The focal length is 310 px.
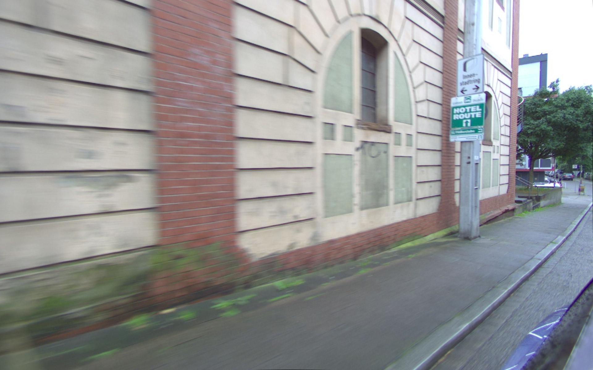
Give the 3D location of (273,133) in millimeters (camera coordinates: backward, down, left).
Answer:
(-3954, -594, 245)

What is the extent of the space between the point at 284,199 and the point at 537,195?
20.7 m

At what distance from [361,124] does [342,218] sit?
1591mm

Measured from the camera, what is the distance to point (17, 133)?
90.0 inches

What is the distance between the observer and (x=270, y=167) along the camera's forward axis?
3939 mm

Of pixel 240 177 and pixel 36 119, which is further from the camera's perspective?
pixel 240 177

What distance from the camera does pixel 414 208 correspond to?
22.0 feet

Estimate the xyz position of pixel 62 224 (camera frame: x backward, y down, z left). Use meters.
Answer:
(-2.47, 0.33, 1.85)

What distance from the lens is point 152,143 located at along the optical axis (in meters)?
2.95

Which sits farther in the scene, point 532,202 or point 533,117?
point 533,117

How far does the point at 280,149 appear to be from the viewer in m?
4.03

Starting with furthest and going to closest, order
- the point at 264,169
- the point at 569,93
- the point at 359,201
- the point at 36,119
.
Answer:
the point at 569,93 > the point at 359,201 > the point at 264,169 > the point at 36,119

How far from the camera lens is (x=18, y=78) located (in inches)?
89.7

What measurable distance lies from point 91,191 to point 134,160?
1.42 feet

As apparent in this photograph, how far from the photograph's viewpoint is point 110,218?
2.71 meters

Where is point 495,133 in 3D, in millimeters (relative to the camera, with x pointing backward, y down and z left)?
(-10744, -1615, -7111)

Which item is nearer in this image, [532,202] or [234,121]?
[234,121]

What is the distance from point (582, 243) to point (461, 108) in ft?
15.3

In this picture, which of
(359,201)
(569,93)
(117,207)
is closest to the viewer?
(117,207)

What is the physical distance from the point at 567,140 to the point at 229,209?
27997 mm

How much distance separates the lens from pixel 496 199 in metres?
10.9

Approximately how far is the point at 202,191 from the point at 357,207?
2887 mm

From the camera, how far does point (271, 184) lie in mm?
3942
